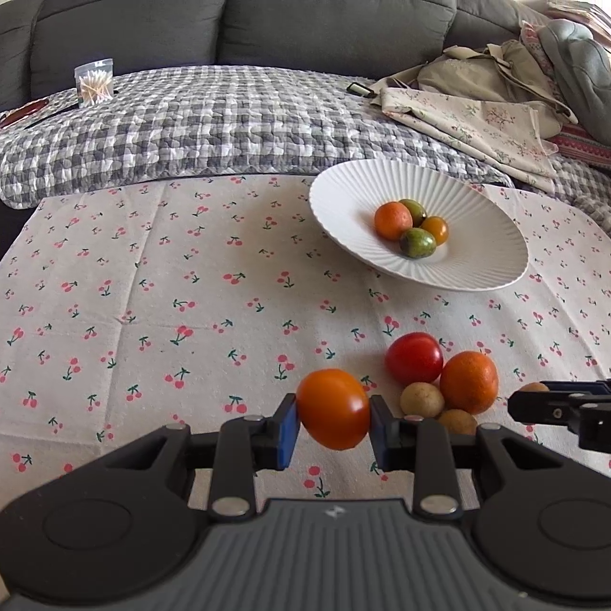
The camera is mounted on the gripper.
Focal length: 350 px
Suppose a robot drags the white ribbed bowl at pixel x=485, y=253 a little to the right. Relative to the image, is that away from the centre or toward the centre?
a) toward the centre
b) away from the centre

b) away from the centre

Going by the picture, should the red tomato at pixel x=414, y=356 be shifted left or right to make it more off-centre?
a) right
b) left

a) right

